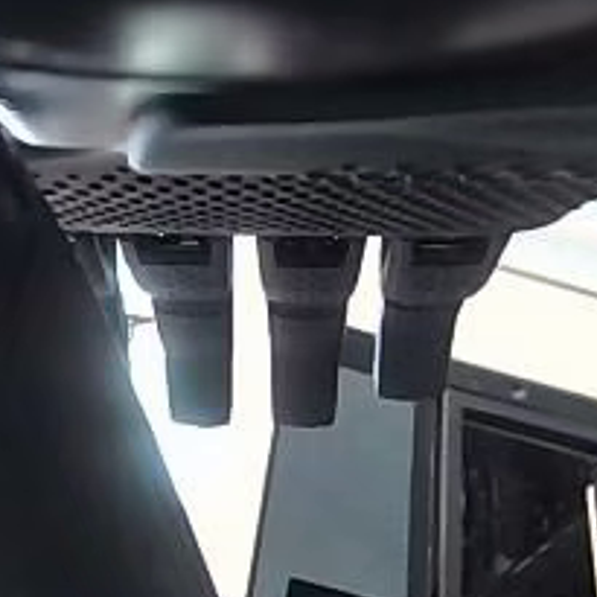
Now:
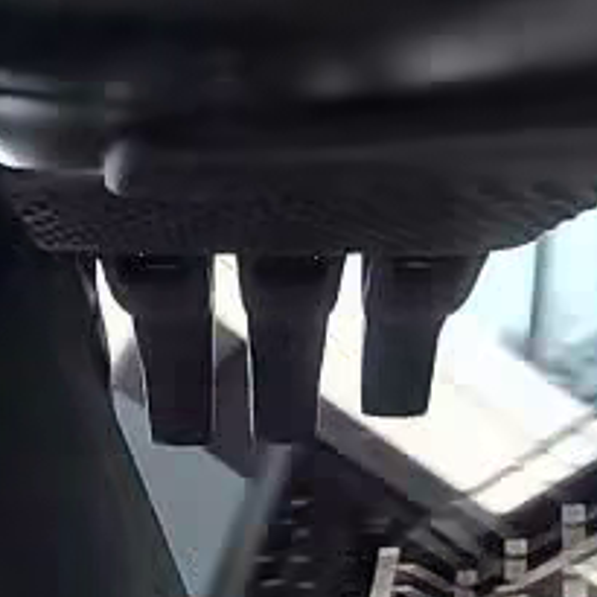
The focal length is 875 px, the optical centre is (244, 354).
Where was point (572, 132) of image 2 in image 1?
on the gripper
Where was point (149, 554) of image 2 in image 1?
on the gripper
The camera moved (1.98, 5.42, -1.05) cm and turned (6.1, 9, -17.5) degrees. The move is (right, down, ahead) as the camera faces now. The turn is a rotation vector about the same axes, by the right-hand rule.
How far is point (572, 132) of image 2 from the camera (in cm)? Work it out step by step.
In image 1: it moves with the camera, so can't triangulate
Depth ≈ 6.0 cm
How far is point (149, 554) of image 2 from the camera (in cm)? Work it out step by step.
In image 1: it moves with the camera, so can't triangulate
Depth ≈ 8.2 cm
